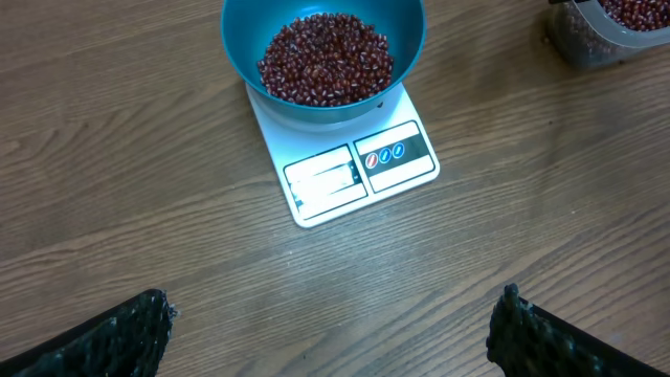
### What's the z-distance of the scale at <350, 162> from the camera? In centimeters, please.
33.1

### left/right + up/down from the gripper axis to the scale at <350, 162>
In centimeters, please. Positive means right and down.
1.3, 5.0

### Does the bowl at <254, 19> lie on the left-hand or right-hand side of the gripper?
left

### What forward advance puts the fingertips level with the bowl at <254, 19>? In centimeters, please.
27.7

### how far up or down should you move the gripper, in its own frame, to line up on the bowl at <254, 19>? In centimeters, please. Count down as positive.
-7.5

